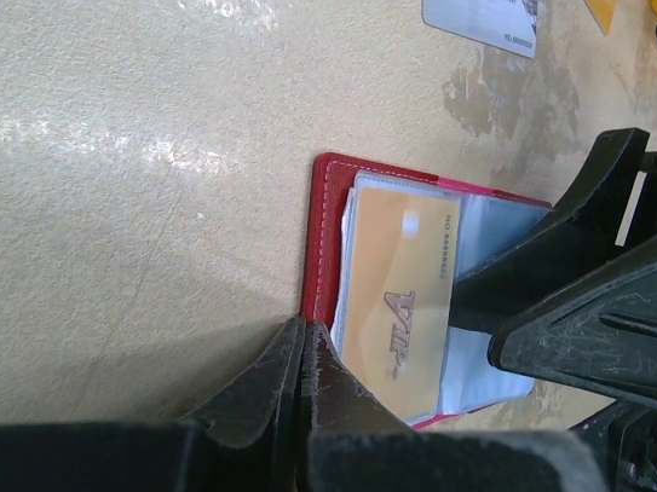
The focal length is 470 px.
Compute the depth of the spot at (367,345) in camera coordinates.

0.163 meters

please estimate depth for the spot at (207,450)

0.039 meters

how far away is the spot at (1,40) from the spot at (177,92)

0.037 meters

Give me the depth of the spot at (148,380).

0.122 meters

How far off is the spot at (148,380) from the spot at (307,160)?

0.078 meters

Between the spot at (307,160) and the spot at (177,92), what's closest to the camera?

the spot at (177,92)

